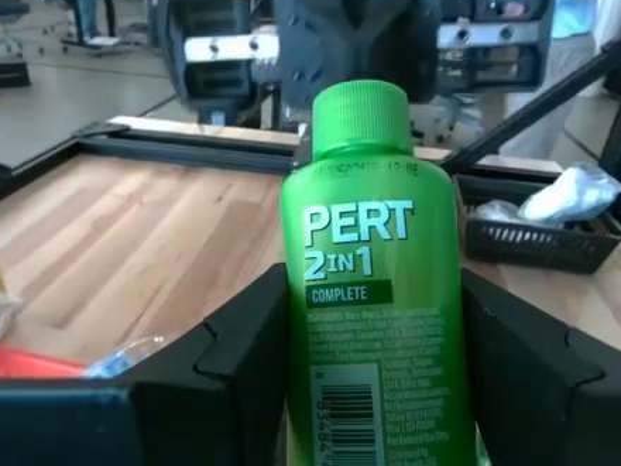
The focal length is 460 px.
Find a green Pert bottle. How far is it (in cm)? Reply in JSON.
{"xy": [378, 390], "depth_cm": 8.5}
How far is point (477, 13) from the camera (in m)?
0.221
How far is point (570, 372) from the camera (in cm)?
6.1
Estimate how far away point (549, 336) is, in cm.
7.1
